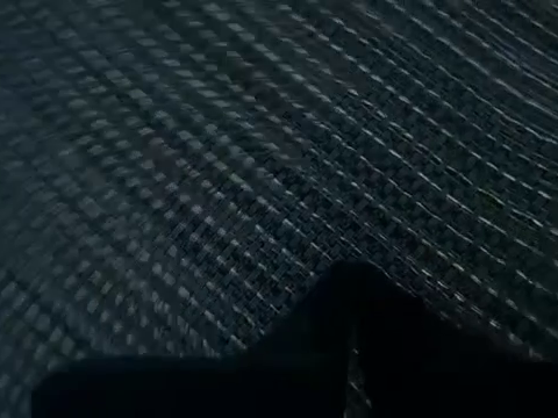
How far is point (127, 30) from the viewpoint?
0.123 meters

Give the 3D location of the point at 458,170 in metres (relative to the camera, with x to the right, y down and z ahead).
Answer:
(0.050, -0.011, 0.100)

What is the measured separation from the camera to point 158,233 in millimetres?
115

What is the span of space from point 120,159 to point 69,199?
0.065ft

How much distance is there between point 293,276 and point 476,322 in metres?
0.050

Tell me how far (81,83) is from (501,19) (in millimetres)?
128

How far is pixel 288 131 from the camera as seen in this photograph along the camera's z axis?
0.362 ft

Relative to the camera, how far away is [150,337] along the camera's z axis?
4.36 inches

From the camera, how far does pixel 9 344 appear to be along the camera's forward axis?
0.388 ft

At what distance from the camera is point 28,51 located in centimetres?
12.8

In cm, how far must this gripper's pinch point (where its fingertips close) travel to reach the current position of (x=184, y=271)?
4.8

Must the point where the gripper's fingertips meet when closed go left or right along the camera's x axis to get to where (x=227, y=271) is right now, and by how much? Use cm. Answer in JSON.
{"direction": "left", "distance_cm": 3.5}

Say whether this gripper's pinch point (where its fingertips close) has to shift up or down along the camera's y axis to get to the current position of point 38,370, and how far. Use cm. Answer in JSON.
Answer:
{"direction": "down", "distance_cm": 2.7}

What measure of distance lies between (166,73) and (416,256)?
92 millimetres

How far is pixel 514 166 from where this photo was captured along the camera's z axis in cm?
9.7

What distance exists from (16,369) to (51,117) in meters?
0.077

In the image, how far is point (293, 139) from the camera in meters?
0.110

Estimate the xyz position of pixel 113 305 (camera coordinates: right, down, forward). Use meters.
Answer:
(-0.048, 0.029, 0.114)

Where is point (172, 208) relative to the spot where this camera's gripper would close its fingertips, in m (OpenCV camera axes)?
(-0.051, -0.020, 0.007)

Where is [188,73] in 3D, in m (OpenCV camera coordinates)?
(-0.027, -0.041, 0.118)

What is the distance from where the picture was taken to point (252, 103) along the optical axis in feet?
0.372
